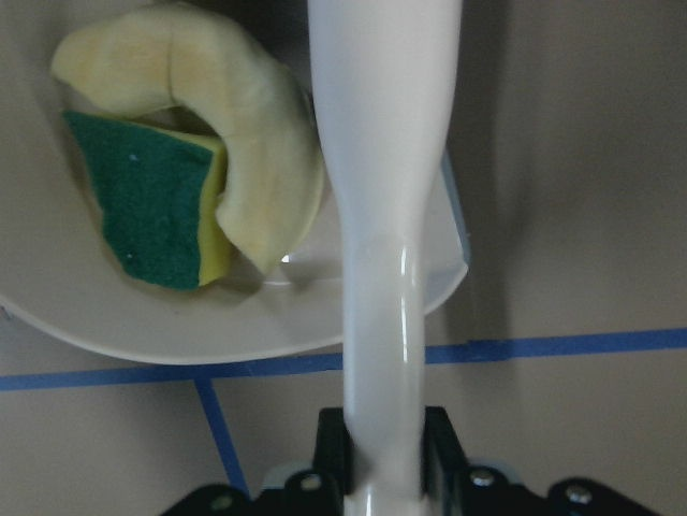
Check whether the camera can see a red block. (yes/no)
no

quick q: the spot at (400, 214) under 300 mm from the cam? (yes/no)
yes

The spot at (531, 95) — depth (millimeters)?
184 mm

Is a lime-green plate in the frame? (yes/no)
no

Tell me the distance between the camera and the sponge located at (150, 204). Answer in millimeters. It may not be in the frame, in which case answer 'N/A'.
192 mm

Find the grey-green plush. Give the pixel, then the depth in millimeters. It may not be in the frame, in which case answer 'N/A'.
N/A

